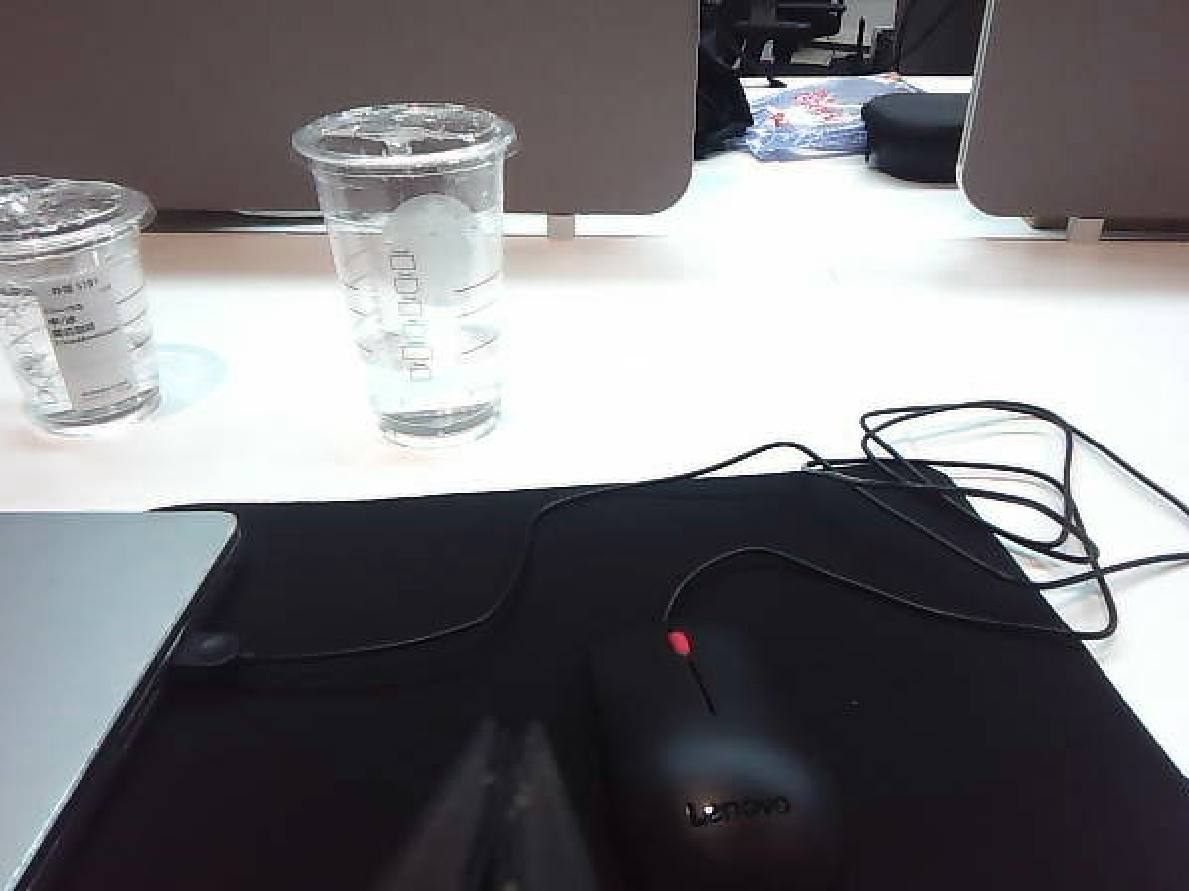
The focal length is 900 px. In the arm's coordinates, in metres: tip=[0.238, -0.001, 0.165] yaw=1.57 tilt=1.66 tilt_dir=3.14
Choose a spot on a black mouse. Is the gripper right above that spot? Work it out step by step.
Black mouse: at (718, 760)
Spot straight below the gripper: below the image
Gap right in the image: about 0.039 m
Gap up in the image: about 0.108 m
Image right, in the arm's axes = (cos(yaw), sin(yaw)) = (cos(1.57), sin(1.57)) = (0.001, 1.000)
Image up, in the arm's axes = (-sin(yaw), cos(yaw)) = (-1.000, 0.001)
Move = gap right * image right + gap up * image up = 0.039 * (0.001, 1.000) + 0.108 * (-1.000, 0.001) = (-0.108, 0.039) m
New position = tip + move = (0.238, -0.001) + (-0.108, 0.039) = (0.130, 0.038) m
Distance to move = sqrt((-0.108)^2 + 0.039^2) = 0.115 m
Lined up (within 0.02 m)? 0.115 >= 0.02, so no
